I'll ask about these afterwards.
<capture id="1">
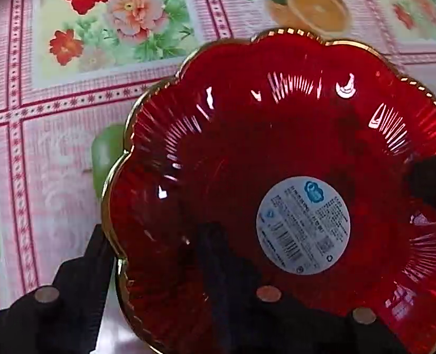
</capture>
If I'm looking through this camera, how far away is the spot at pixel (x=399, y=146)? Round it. 6 inches.
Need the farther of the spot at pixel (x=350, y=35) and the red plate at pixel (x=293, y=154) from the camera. The spot at pixel (x=350, y=35).
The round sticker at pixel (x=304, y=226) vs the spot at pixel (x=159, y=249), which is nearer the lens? The spot at pixel (x=159, y=249).
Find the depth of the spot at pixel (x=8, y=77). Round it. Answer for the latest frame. 6 inches.
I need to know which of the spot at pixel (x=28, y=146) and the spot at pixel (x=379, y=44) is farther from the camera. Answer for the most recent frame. The spot at pixel (x=379, y=44).
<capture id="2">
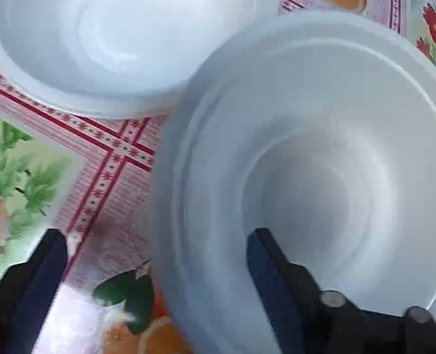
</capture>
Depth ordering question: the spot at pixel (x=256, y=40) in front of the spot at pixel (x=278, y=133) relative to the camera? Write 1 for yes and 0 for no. 1
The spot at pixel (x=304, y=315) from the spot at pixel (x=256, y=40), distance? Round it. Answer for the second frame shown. 3 inches.
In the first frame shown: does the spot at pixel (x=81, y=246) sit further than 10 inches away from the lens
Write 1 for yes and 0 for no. 0
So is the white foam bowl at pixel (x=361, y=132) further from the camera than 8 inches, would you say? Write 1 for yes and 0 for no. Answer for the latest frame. 0
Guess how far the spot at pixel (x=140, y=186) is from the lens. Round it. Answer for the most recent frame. 6 inches.
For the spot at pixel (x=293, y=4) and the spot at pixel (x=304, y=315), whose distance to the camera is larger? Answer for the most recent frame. The spot at pixel (x=293, y=4).
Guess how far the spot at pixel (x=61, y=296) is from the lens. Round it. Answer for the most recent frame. 5 inches.
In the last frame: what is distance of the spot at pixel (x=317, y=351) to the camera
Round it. 3 inches.
